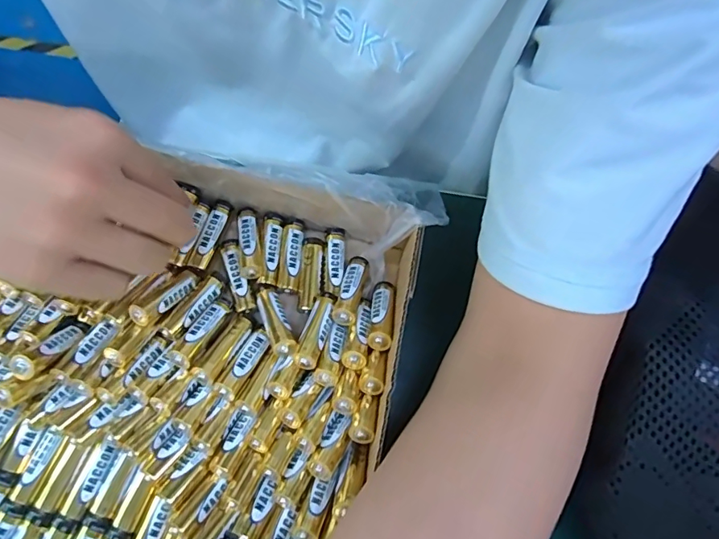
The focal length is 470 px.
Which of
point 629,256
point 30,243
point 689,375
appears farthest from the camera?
point 689,375

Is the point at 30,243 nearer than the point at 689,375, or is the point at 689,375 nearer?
the point at 30,243

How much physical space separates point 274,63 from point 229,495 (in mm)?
261

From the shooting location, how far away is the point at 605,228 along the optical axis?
0.665 ft

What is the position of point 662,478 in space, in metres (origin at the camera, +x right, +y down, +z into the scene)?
(0.138, 0.096, 0.230)

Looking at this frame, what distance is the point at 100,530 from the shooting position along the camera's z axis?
0.779 ft

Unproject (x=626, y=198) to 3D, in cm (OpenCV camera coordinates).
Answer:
(10.8, -2.9, 20.0)

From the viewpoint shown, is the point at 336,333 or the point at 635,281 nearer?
the point at 635,281

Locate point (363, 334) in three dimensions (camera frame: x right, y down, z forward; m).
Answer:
(0.002, 0.037, 0.269)

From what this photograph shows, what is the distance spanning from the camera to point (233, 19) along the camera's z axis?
276mm

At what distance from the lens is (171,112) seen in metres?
0.348

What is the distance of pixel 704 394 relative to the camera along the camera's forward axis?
0.230 meters

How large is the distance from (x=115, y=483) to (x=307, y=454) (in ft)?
0.344

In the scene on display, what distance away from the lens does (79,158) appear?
0.190 m

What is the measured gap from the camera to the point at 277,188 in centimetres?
28.4

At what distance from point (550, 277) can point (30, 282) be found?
0.736 ft

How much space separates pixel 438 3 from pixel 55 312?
257 millimetres

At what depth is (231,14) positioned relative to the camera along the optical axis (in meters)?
0.272

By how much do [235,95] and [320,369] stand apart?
0.704 feet

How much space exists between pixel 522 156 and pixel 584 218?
0.037m

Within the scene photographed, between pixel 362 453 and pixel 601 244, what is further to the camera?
pixel 362 453

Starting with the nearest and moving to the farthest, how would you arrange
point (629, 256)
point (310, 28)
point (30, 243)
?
point (30, 243)
point (629, 256)
point (310, 28)

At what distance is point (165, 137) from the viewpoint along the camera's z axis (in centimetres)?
36.1
